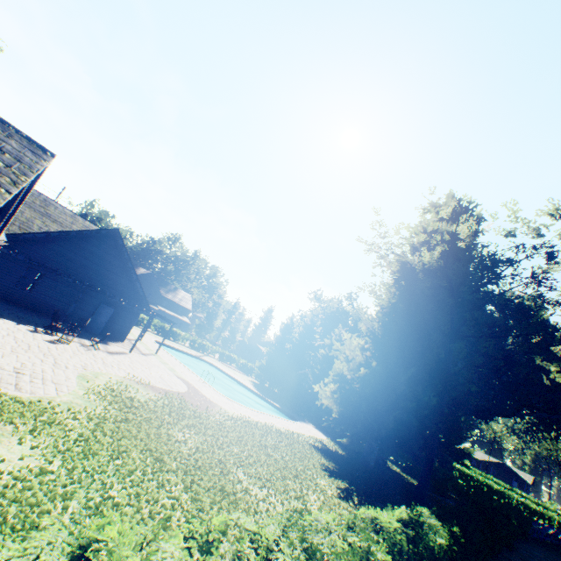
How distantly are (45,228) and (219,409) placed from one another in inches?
728

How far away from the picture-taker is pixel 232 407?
19250 mm

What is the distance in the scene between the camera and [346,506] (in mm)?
11375

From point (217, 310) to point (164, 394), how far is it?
66.1 metres

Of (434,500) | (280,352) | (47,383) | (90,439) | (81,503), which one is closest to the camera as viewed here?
(81,503)

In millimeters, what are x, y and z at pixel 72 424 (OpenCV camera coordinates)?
(-5752, 3984, 7750)

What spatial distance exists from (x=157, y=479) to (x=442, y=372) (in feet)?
61.1

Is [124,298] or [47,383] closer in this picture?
[47,383]

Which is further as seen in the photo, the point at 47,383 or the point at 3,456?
the point at 47,383

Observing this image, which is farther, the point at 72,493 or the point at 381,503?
the point at 381,503

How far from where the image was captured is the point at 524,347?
16.5 m

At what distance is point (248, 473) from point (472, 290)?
15.6m

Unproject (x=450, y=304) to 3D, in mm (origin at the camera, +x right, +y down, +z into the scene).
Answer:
(11264, 1593, 18531)

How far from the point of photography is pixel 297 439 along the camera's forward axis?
1864cm

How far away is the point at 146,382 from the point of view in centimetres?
1528

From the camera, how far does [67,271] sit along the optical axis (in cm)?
2031

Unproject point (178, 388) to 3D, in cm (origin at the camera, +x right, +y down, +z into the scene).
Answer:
(-625, 662, 1716)

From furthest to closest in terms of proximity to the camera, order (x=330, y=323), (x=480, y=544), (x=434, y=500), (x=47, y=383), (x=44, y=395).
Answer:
1. (x=330, y=323)
2. (x=434, y=500)
3. (x=480, y=544)
4. (x=47, y=383)
5. (x=44, y=395)

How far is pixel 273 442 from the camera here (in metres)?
15.7

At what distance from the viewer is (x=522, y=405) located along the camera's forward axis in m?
36.6

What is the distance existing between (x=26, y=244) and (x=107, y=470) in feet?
62.4

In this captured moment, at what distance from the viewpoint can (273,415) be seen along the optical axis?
22.9 m

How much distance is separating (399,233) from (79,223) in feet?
89.2
